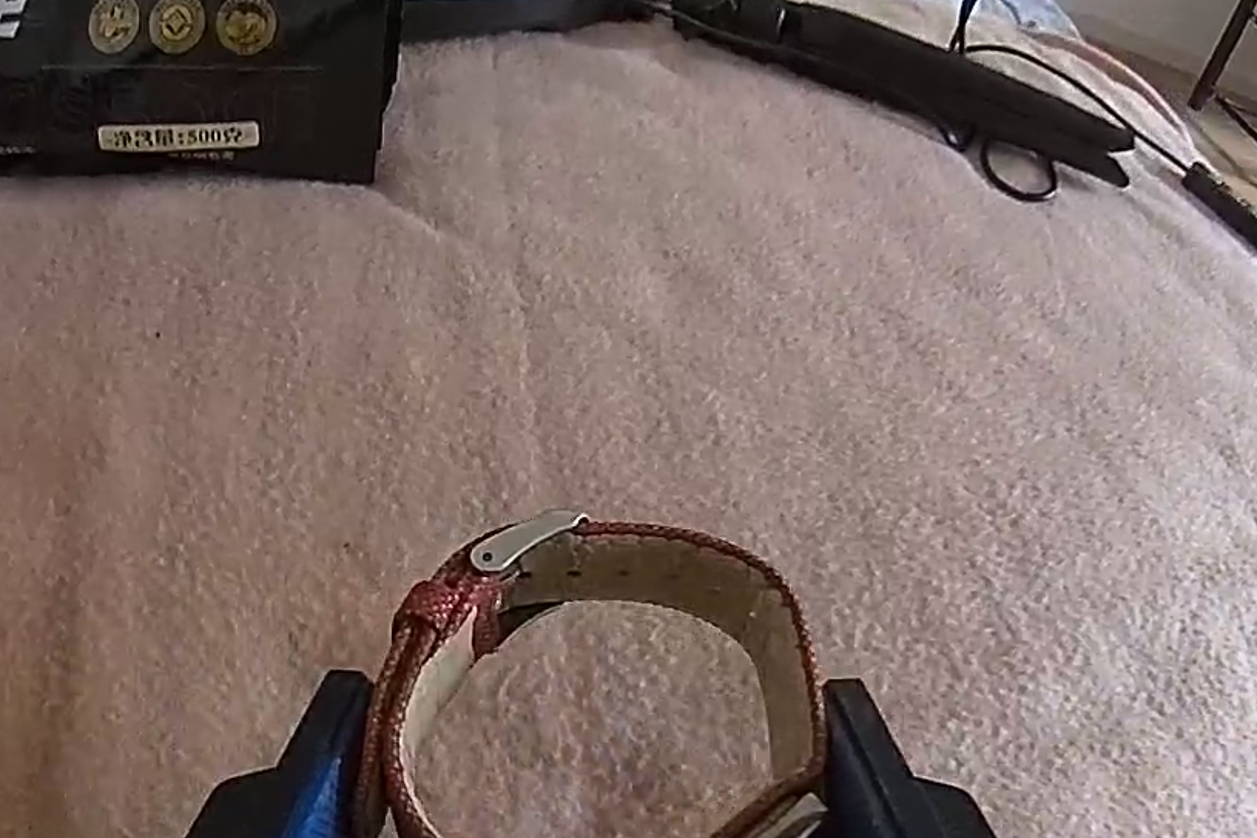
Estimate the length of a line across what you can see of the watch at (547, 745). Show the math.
Real span ≈ 5.3 cm
Edges: (371, 713), (817, 794)
Span in the image = √((817 - 371)² + (794 - 713)²) = 453 px
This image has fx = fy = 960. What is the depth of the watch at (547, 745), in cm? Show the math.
Depth = focal length × real span / span in the image = 960 × 5.3 / 453 = 11.2 cm
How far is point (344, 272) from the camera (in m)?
0.234
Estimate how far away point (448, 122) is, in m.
0.290
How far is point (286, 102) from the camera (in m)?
0.236
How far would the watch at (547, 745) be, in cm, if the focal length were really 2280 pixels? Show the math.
Depth = focal length × real span / span in the image = 2280 × 5.3 / 453 = 26.7 cm
